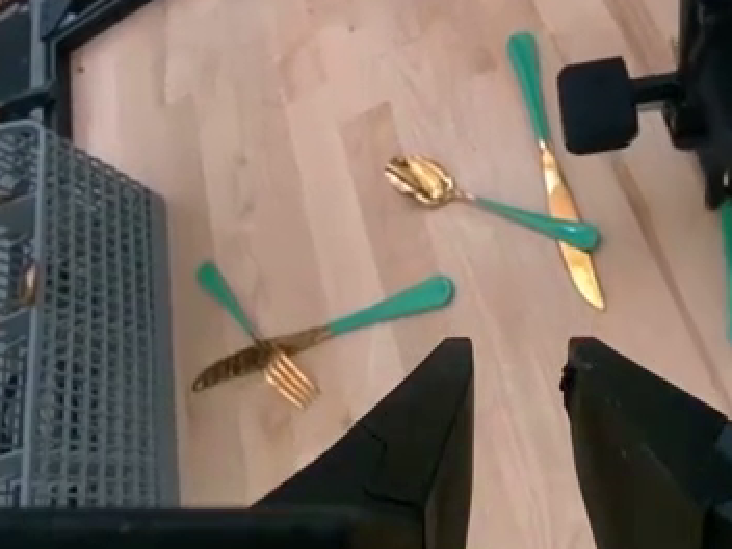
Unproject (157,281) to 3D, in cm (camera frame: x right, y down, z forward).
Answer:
(-17.2, 0.6, 59.2)

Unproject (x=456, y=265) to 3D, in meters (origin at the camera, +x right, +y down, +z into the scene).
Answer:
(0.065, -0.007, 0.474)

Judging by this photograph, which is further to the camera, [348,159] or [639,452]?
[348,159]

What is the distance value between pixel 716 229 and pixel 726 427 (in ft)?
1.217

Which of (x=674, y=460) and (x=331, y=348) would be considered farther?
(x=331, y=348)

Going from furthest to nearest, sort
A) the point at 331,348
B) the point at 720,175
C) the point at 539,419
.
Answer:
the point at 331,348 → the point at 539,419 → the point at 720,175

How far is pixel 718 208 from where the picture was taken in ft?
1.250

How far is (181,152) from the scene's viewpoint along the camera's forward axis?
0.653 metres

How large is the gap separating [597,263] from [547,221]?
0.045 meters

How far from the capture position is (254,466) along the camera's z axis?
0.506 meters

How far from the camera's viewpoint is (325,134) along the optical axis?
0.574 m

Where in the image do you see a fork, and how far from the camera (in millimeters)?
[285, 373], 514 millimeters

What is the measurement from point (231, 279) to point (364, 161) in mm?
146

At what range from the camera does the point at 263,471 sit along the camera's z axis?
0.501m

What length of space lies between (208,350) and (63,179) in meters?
0.168

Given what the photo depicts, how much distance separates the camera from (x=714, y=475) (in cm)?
5.9

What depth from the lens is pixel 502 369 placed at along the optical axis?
0.434m

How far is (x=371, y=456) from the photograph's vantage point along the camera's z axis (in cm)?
6.8

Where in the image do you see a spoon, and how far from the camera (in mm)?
[487, 204], 473 mm
